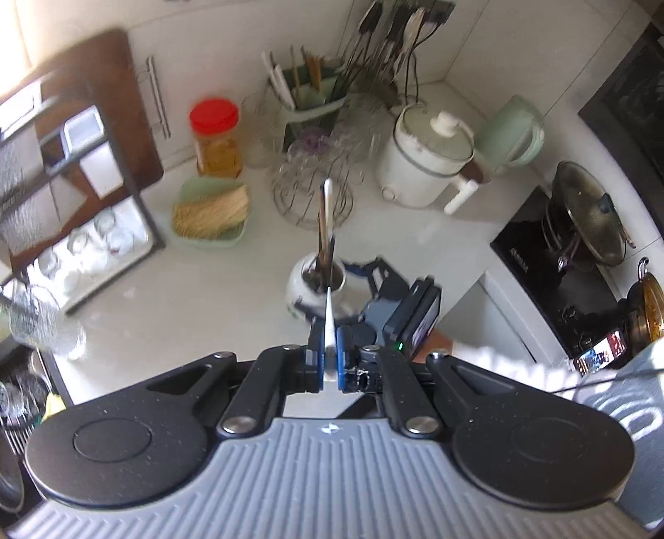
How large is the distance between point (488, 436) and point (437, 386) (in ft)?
0.10

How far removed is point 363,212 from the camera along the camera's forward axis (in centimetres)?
66.2

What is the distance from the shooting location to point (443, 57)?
89.1 cm

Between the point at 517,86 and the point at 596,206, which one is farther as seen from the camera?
the point at 517,86

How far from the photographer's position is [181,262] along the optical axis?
0.53 metres

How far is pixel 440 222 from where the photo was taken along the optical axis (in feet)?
2.31

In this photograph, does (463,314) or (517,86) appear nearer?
(463,314)

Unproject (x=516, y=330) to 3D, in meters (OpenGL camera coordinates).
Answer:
(0.468, -0.174, -0.676)

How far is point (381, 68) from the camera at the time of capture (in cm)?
63.4

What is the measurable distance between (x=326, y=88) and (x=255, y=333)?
0.52 metres

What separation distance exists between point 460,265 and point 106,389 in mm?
754

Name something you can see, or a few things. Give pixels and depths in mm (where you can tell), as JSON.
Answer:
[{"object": "stove", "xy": [560, 265]}, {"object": "thin white chopstick", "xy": [329, 319]}, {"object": "red-lidded jar", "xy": [216, 137], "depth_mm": 500}, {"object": "white cooker", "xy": [427, 161], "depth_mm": 556}, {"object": "white ceramic jar", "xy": [303, 290], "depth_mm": 438}]

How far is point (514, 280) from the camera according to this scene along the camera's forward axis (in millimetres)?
687

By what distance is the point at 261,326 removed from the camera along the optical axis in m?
0.51

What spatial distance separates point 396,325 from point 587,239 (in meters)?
0.60

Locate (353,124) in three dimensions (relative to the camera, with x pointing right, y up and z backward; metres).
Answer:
(0.048, 0.286, -0.608)

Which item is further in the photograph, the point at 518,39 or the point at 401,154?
the point at 518,39

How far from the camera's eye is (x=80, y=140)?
10.07 inches
